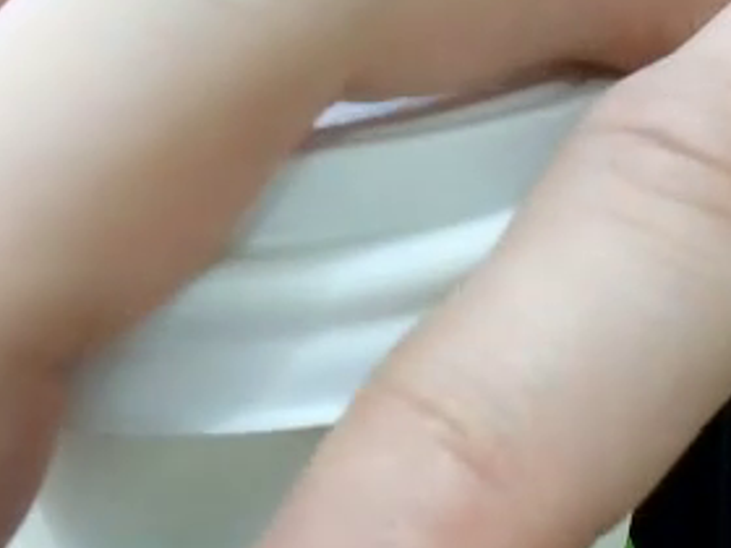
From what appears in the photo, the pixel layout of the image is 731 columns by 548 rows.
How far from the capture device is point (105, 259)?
0.061 metres

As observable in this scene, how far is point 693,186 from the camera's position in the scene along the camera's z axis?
59 millimetres

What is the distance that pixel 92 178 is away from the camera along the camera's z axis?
5.8 cm

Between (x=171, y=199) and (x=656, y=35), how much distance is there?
0.041 m

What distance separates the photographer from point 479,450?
0.057m

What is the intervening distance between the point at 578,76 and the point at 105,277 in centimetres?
4.1

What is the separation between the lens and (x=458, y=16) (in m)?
0.066

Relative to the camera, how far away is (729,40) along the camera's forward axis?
0.210 feet

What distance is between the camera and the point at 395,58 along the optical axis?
0.066 meters

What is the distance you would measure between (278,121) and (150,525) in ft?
0.121

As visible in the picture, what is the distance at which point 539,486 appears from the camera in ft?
0.187

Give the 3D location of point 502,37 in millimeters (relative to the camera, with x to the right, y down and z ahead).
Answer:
(10, -17, 68)

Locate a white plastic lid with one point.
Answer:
(408, 170)

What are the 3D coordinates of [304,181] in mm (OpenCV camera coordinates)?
(-4, -6, 65)
